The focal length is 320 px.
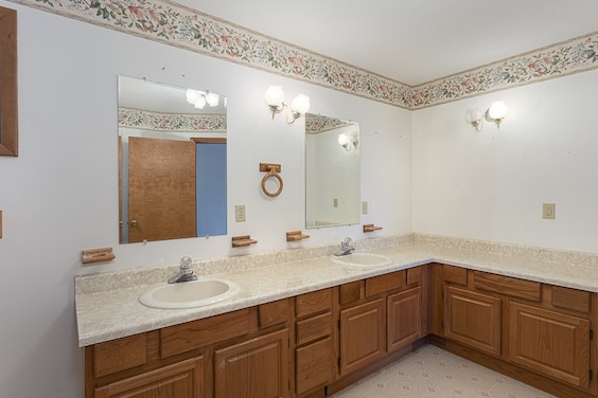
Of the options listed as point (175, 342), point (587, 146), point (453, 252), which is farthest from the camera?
point (453, 252)

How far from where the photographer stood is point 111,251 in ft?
5.53

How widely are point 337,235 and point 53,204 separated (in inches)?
74.1

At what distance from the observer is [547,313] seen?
6.48ft

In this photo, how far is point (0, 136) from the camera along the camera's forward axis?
1.44 m

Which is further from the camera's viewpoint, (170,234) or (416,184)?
(416,184)

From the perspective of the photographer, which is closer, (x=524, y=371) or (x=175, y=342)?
(x=175, y=342)

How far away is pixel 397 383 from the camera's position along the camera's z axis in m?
2.17

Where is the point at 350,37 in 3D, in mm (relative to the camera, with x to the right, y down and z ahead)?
(359, -1122, 2252)

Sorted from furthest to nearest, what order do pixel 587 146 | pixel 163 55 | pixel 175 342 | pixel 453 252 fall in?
pixel 453 252 → pixel 587 146 → pixel 163 55 → pixel 175 342

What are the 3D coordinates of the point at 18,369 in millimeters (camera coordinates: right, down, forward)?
(-1268, 776, 1458)

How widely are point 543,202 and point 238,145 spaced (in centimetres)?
230

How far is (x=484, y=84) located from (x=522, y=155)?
69 centimetres

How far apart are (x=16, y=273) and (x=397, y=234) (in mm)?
2805

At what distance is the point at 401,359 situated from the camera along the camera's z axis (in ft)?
8.21

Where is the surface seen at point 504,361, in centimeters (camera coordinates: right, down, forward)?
(146, 116, 223)

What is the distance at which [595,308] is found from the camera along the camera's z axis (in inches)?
70.5

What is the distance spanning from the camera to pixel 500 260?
7.99 feet

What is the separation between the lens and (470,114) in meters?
2.75

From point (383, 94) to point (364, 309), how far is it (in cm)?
197

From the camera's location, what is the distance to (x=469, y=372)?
2.30 m

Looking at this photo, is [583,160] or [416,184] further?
[416,184]

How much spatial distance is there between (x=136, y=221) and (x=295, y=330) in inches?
41.7
